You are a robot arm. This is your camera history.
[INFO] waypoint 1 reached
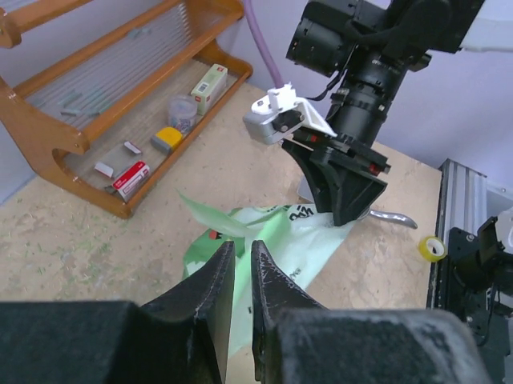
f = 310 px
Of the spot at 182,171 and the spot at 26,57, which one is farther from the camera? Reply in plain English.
Looks like the spot at 182,171.
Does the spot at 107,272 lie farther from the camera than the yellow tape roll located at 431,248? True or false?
false
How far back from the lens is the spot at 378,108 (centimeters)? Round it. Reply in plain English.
31 cm from the camera.
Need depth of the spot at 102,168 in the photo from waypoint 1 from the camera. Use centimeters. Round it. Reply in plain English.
54 cm from the camera.
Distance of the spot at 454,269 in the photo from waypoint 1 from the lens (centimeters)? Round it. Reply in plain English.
Around 57 cm.
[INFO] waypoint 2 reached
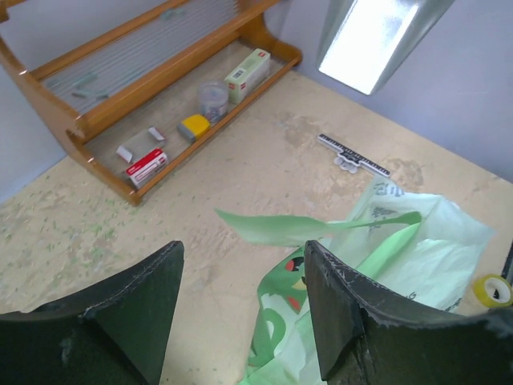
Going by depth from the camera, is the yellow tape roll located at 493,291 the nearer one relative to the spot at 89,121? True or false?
false
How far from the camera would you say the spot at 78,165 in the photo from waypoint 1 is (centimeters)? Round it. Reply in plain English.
I'd say 55 cm.
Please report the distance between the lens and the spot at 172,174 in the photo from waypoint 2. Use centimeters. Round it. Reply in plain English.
I'd estimate 55 cm.
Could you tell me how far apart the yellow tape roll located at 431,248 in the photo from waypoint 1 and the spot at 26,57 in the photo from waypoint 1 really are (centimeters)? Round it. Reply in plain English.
Just about 75 cm.
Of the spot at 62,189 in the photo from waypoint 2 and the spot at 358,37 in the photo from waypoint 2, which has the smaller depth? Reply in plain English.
The nearer one is the spot at 358,37 in the photo from waypoint 2.
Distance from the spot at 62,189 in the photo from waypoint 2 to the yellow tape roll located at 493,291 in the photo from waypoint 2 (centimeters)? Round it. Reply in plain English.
Somewhere around 70 cm.
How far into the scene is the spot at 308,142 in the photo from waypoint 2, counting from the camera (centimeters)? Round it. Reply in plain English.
Maybe 60 cm.
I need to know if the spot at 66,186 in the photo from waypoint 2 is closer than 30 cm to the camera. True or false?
false
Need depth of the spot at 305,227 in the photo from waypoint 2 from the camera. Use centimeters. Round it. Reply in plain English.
Close to 25 cm.
